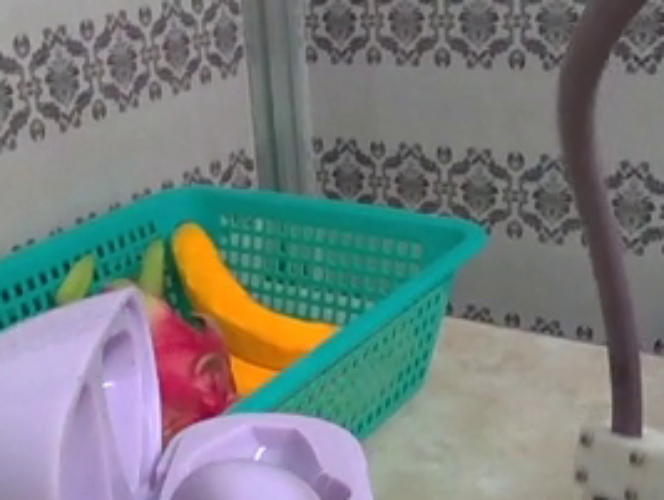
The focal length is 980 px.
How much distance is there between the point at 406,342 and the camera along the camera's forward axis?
22.55 inches

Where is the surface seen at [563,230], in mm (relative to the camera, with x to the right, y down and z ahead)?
(175, -14, 763)

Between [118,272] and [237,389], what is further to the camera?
[118,272]

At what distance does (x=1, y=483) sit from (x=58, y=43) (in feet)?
2.083

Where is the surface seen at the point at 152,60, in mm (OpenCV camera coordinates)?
(-135, -142, 737)

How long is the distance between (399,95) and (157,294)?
0.930 ft

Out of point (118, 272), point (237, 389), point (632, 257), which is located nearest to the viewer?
point (237, 389)

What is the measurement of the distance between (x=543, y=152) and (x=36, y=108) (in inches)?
14.61

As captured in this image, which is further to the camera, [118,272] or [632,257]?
[632,257]

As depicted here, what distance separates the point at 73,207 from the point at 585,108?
585 mm

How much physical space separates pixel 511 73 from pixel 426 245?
0.606 feet

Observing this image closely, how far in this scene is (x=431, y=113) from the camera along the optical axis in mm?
791

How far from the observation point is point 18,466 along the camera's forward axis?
64 millimetres

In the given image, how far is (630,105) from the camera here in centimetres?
70.8

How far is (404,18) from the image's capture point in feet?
2.547

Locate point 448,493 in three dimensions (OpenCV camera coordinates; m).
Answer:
(0.063, 0.132, 0.530)

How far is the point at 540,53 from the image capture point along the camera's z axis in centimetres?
73.0

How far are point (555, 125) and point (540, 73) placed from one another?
4.0cm

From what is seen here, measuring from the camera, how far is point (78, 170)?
2.245ft

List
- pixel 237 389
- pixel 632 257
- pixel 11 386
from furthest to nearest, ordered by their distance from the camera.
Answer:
pixel 632 257 > pixel 237 389 > pixel 11 386

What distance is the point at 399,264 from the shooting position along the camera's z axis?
64.4 cm

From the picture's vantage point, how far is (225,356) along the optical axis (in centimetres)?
52.0
